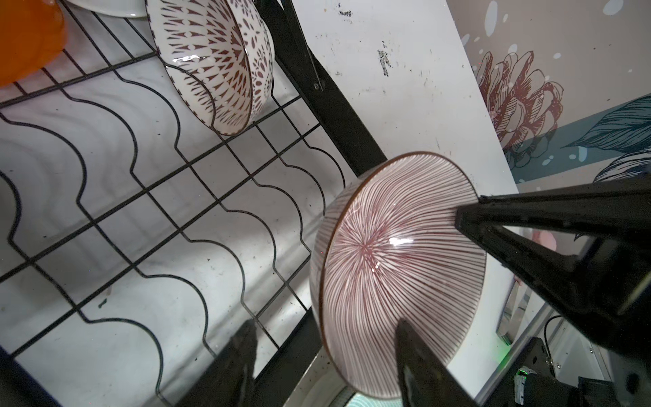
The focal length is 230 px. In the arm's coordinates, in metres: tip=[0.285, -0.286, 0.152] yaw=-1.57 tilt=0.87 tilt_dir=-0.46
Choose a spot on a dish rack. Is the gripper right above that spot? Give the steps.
Dish rack: at (159, 219)
Spot straight below the gripper: (320, 330)
Offset right in the image ≈ -0.080 m
Offset up in the image ≈ 0.060 m
Image right, in the arm's axes = (cos(yaw), sin(yaw)) = (cos(-1.57), sin(-1.57)) = (0.001, -1.000)
Image up, in the arm's axes = (-sin(yaw), cos(yaw)) = (1.000, 0.001)
Move = offset right × image right + offset up × image up = -0.080 × (0.001, -1.000) + 0.060 × (1.000, 0.001) = (0.060, 0.080) m
Goal = tip + move = (0.285, -0.286) + (0.060, 0.080) = (0.345, -0.206) m
Distance to move = √(0.060² + 0.080²) = 0.100 m
Lined up (within 0.02 m)? 0.100 ≥ 0.02, so no
